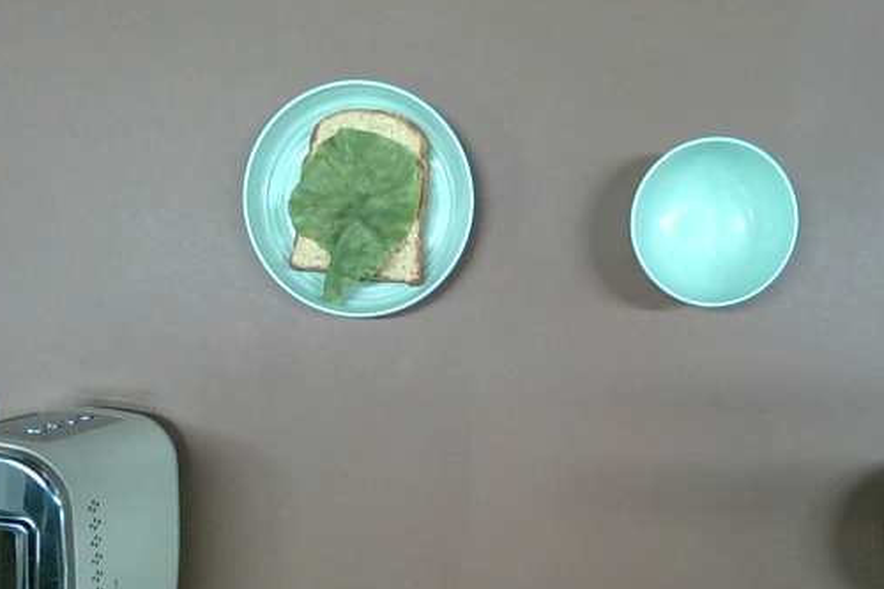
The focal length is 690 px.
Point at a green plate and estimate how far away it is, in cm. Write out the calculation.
Position in the image: (280, 152)
Opposite edges: (358, 80), (358, 317)
Size in the image = 317 − 80 = 237 px
Actual size ≈ 20.2 cm
Distance = focal length × actual size / size in the image = 690 × 20.2 / 237 = 58.8 cm
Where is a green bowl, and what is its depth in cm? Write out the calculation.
Position in the image: (715, 218)
Opposite edges: (715, 138), (715, 306)
Size in the image = 306 − 138 = 168 px
Actual size ≈ 13.7 cm
Distance = focal length × actual size / size in the image = 690 × 13.7 / 168 = 56.3 cm
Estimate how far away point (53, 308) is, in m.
0.628
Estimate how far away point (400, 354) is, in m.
0.626
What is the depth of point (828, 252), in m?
0.605
